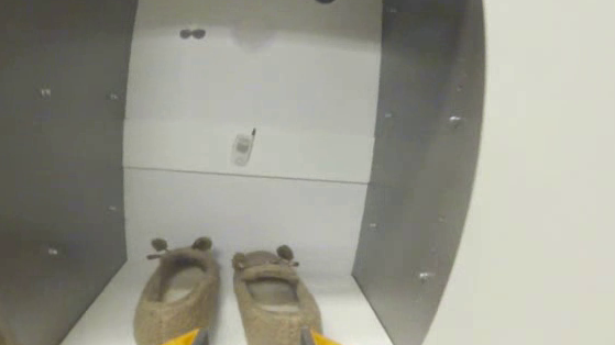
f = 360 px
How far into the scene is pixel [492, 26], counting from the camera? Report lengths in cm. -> 21.2 centimetres, roughly.
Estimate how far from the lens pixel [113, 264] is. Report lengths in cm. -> 41.2 centimetres or so.
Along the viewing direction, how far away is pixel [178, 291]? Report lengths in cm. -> Looks like 33.3 centimetres.
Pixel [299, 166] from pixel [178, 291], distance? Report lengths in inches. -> Looks like 9.6 inches.
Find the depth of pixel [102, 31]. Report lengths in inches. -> Estimated at 12.9 inches.
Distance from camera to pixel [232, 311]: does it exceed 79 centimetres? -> nope
